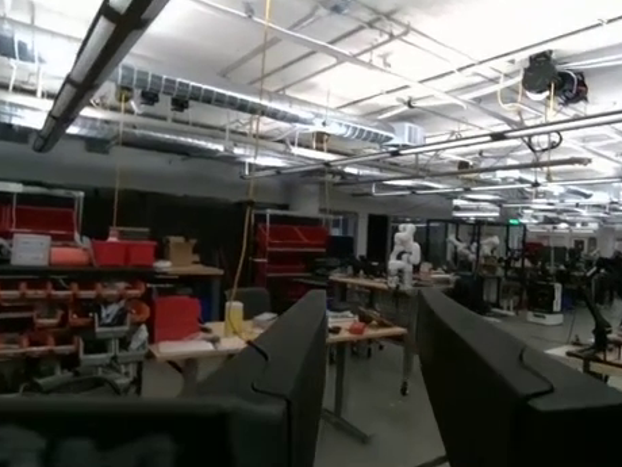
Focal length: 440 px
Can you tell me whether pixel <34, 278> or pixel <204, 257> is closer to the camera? pixel <34, 278>
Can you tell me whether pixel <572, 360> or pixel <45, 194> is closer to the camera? pixel <572, 360>
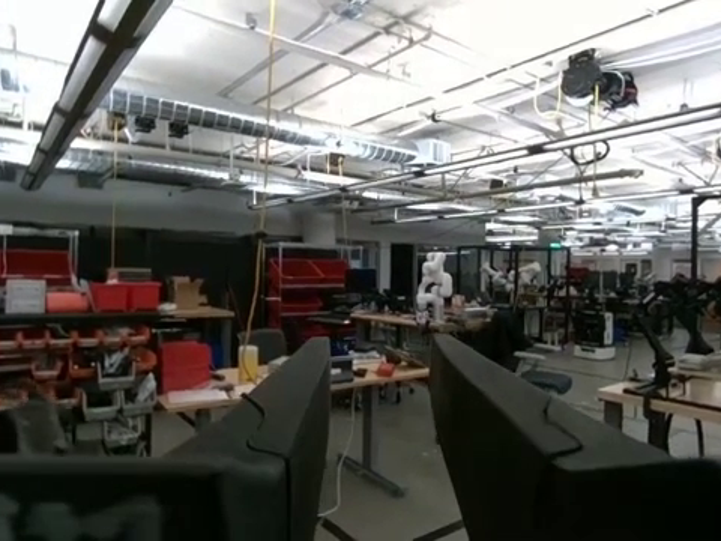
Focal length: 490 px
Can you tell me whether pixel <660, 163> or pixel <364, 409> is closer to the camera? pixel <364, 409>
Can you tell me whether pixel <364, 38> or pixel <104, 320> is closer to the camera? pixel <104, 320>
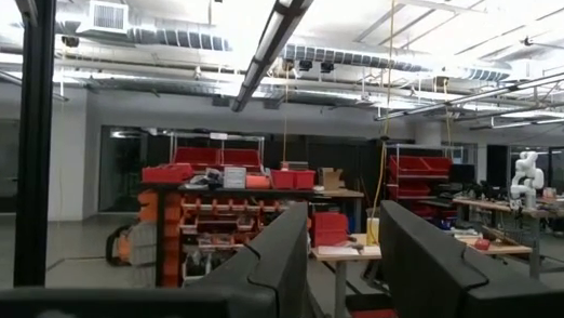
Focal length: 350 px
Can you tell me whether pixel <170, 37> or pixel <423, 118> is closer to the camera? pixel <170, 37>
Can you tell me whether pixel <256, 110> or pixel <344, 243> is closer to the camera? pixel <344, 243>
